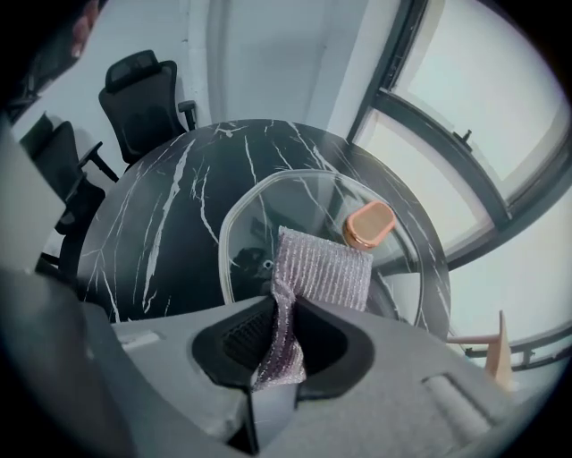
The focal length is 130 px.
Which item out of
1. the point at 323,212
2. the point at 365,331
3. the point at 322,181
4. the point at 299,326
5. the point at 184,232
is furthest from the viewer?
the point at 322,181

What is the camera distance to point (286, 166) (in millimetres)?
251

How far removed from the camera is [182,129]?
2.178 ft

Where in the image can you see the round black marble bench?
(161, 206)

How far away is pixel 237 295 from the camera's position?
12.7 cm

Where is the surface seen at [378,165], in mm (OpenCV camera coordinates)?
(276, -194, 340)

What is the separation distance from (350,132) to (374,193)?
20.42 inches

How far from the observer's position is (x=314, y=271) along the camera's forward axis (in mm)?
111

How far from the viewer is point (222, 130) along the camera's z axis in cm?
32.0

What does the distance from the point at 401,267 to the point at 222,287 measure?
0.257 meters

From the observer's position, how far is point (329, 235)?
0.598ft

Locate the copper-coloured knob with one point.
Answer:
[368, 223]

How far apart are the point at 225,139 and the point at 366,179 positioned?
0.362 m

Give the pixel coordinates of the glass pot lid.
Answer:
(259,223)

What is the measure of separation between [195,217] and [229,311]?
14.8 cm

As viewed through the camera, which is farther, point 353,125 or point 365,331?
point 353,125

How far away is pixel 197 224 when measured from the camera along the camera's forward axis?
16.1cm

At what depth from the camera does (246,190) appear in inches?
7.99

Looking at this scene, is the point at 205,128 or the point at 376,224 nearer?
the point at 376,224

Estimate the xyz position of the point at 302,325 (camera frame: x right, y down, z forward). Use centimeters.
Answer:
(1.1, 7.0, 8.6)
